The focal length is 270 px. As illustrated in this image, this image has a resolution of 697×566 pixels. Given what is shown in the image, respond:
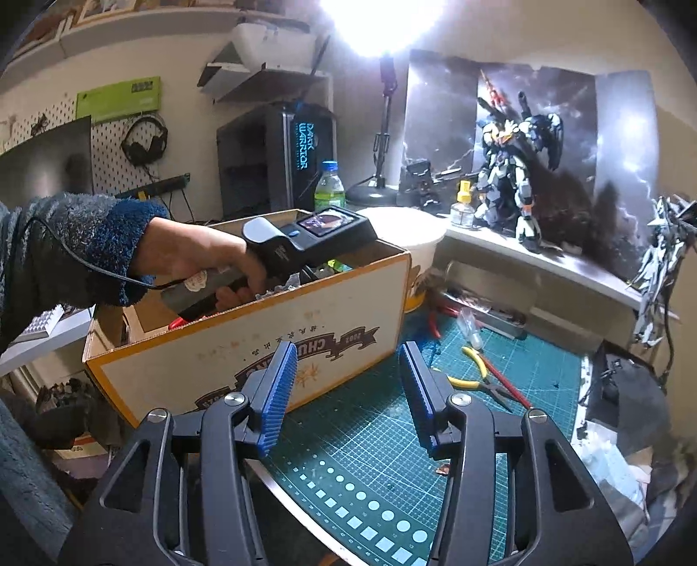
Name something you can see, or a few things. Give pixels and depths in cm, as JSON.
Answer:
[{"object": "mat", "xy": [384, 435], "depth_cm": 25.2}]

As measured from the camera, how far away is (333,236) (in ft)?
0.766

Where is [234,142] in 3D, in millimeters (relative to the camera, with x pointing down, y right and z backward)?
(-460, -373, -757)

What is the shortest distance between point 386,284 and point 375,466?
7.71 inches

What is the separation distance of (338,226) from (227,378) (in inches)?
6.66

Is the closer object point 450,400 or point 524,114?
point 450,400

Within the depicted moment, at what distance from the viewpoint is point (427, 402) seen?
3.10 inches

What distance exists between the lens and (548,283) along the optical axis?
42.0 centimetres

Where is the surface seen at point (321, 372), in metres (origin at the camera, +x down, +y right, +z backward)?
(0.101, -0.027, -0.283)

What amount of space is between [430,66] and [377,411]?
656 millimetres

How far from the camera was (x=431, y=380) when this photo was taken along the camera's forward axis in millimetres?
89

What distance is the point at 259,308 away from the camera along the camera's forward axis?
7.92 inches

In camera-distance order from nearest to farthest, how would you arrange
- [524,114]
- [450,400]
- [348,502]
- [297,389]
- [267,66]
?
[450,400] → [348,502] → [297,389] → [524,114] → [267,66]

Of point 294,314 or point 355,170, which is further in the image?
point 355,170

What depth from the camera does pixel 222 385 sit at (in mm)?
204

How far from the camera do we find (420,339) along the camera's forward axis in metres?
0.395

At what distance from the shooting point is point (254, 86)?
0.663 meters

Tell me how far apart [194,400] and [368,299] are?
20.1 centimetres
